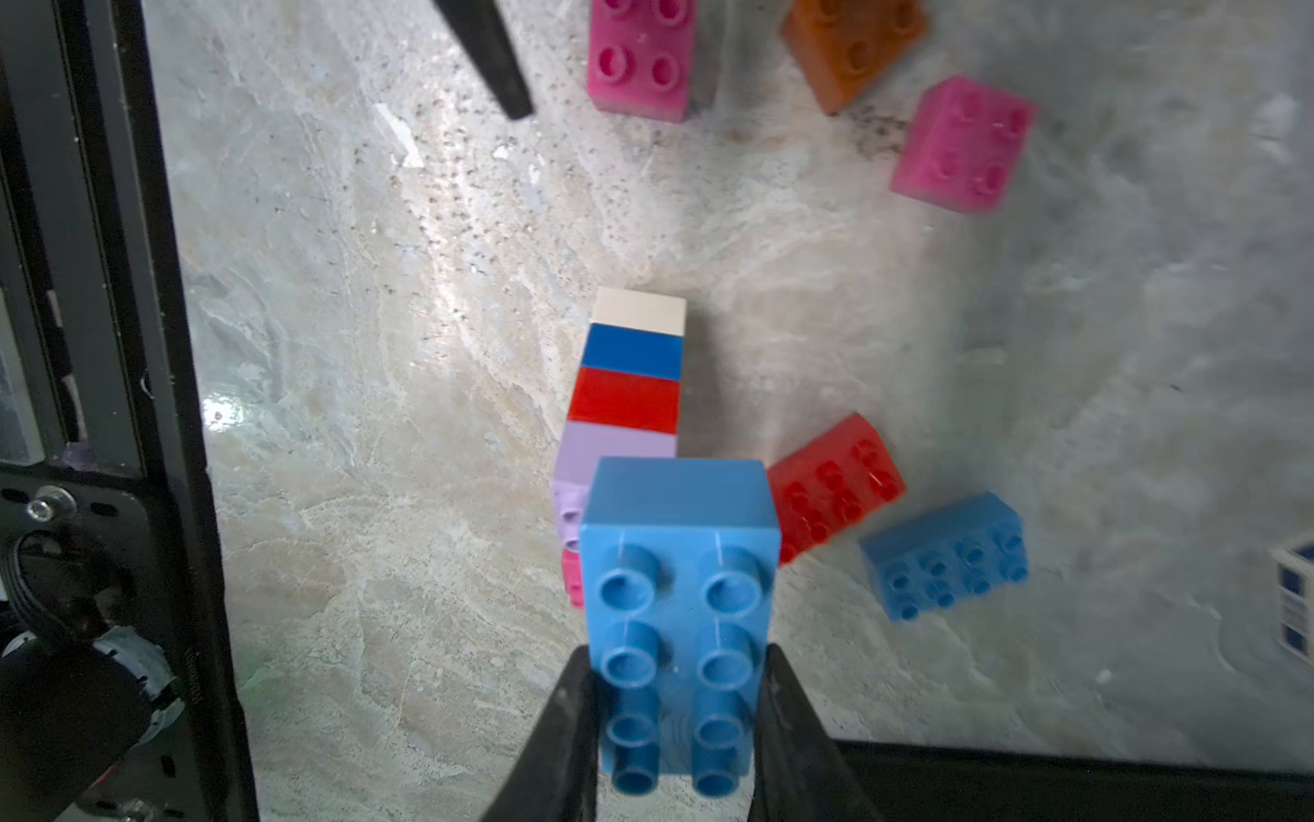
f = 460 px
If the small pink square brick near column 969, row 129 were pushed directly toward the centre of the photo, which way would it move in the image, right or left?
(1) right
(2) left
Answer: 2
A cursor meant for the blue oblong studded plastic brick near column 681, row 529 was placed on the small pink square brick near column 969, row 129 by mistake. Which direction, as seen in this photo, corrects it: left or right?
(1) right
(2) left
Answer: 2
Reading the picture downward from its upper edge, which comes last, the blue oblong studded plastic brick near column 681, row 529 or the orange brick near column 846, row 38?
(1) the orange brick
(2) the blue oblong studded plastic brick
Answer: 2
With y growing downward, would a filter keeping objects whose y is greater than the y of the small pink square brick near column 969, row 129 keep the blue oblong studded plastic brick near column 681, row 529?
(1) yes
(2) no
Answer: 1
